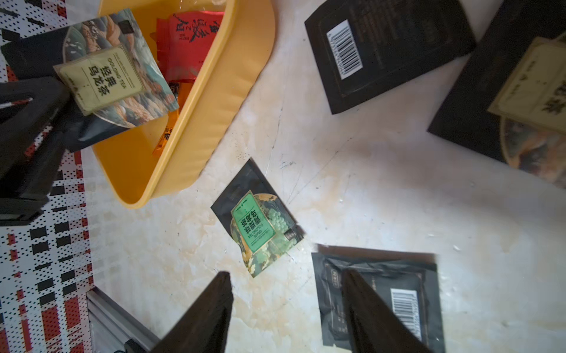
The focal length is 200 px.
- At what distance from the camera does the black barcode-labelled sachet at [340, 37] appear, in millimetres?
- 151mm.
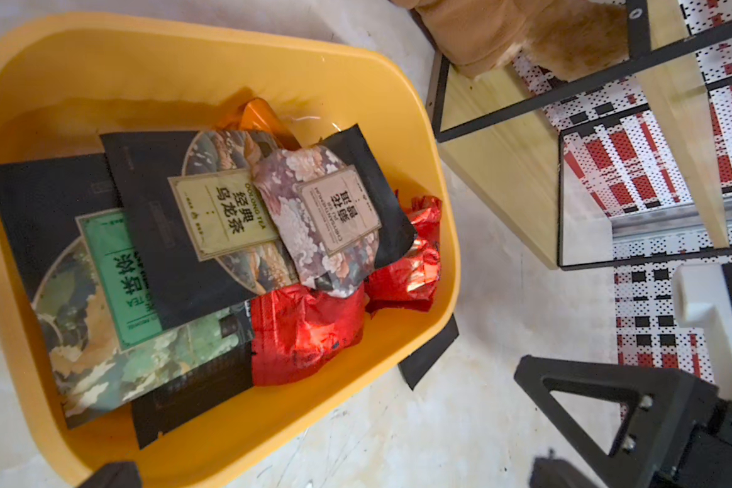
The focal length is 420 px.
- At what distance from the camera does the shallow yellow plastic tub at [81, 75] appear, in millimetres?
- 173mm.
